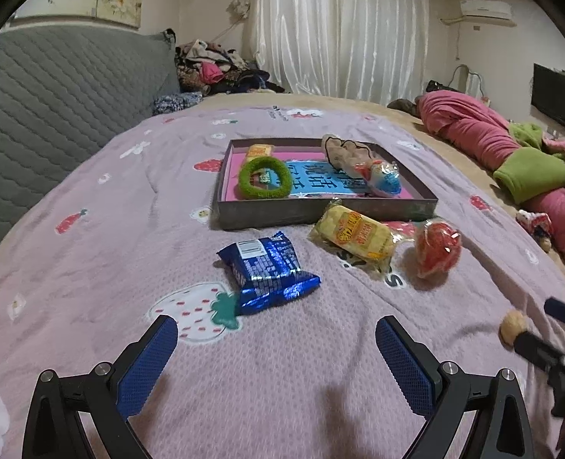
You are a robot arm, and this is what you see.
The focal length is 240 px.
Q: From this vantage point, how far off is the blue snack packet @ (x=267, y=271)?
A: Roughly 18.4 centimeters.
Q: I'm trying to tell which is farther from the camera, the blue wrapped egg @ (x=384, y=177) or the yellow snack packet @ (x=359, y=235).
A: The blue wrapped egg, it's more distant.
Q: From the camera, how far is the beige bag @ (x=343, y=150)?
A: Roughly 36.7 centimeters from the viewpoint.
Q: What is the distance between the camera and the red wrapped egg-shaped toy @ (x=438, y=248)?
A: It's about 18.3 centimeters away.
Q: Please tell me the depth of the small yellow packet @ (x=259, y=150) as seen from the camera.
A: Looks like 38.9 centimeters.
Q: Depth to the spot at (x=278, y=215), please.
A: Estimated at 27.3 centimeters.
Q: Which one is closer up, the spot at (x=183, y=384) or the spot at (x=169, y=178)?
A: The spot at (x=183, y=384) is closest.
